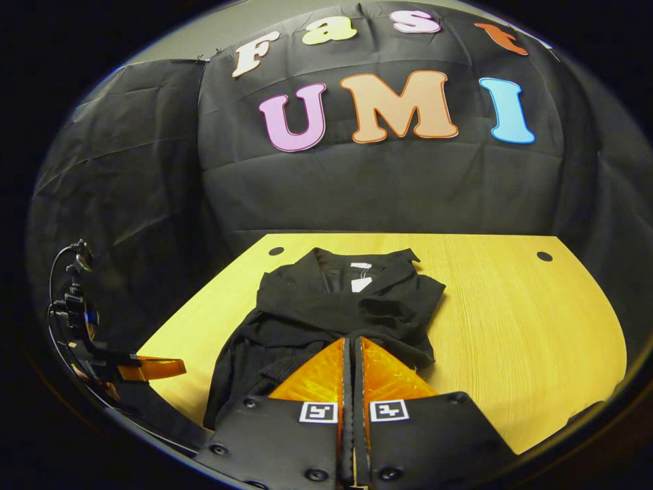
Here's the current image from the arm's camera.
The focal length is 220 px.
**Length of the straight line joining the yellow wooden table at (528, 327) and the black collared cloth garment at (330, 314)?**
36.2 centimetres or so.

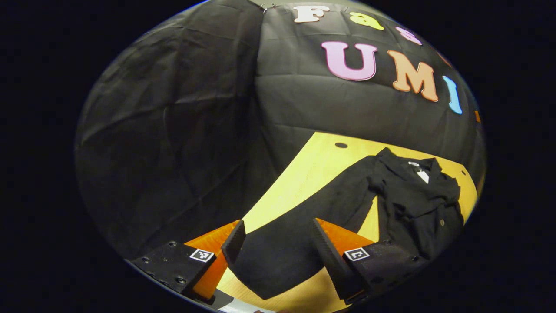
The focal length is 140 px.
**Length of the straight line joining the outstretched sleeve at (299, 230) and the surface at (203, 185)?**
41.7 centimetres or so.

